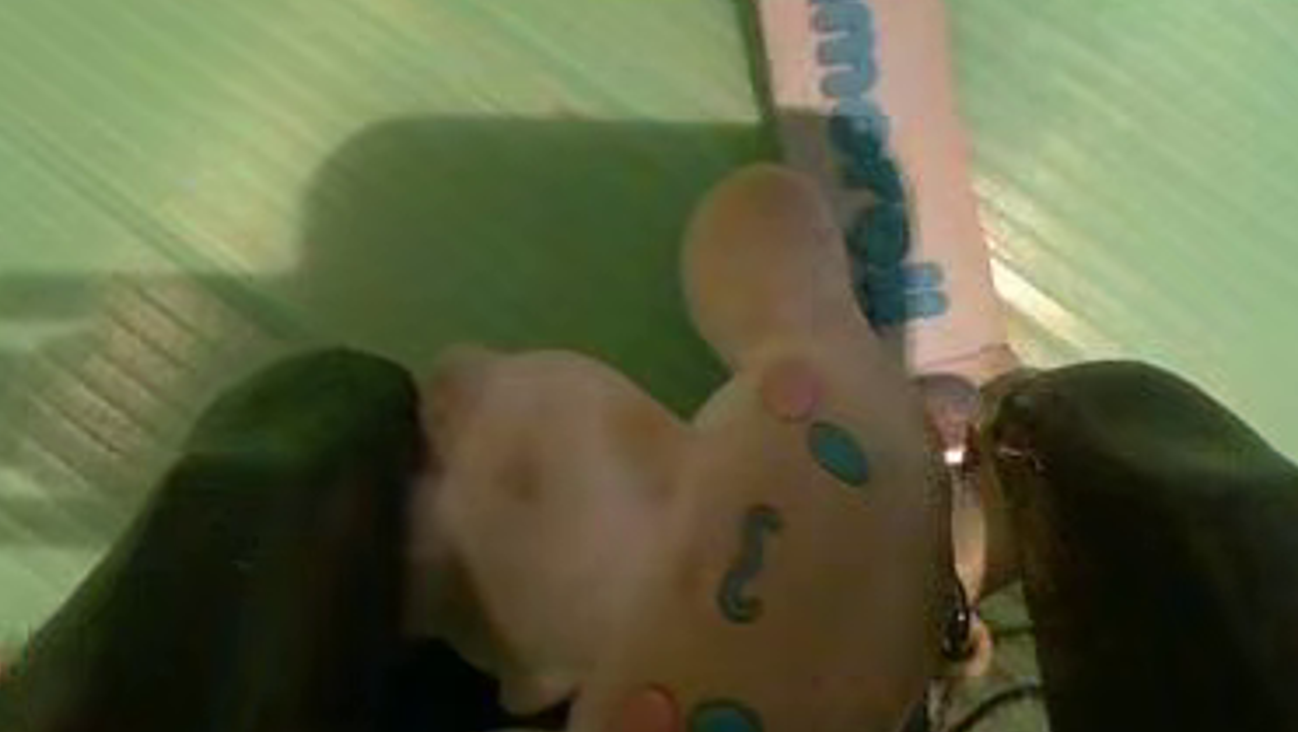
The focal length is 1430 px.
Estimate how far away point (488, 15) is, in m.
0.124
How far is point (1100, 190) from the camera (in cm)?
11.9
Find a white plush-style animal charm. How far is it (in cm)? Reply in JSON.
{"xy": [722, 579], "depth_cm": 8.2}
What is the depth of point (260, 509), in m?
0.077
